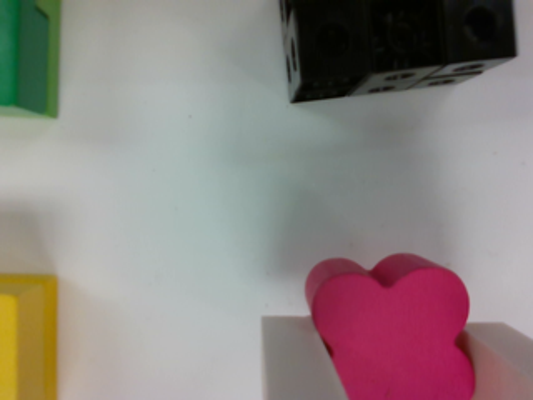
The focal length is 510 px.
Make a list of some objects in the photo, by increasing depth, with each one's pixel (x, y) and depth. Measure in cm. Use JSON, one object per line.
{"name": "black plastic cube block", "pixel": [325, 40], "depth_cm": 13.5}
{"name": "black plastic cube block", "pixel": [478, 35], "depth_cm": 13.5}
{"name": "black plastic cube block", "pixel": [405, 35], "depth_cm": 13.6}
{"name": "green plastic block", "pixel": [30, 37], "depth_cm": 14.6}
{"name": "yellow plastic block", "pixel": [27, 302], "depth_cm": 15.1}

